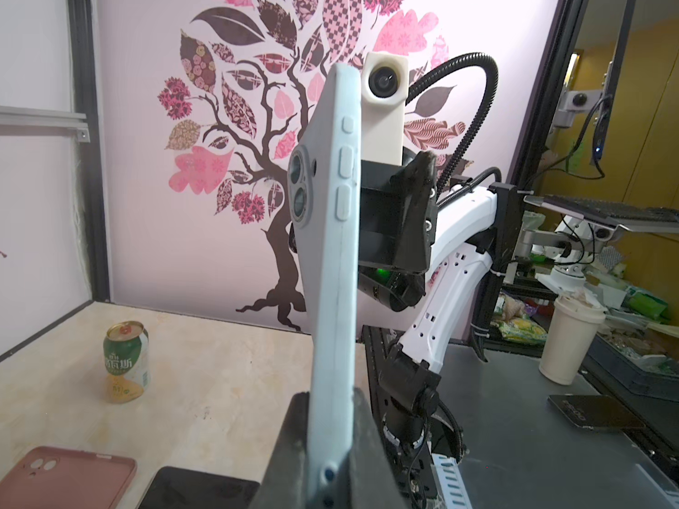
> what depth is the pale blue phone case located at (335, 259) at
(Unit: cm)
7.9
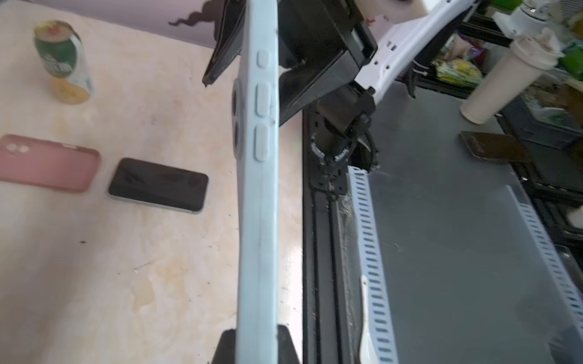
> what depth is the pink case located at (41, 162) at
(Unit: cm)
39.6
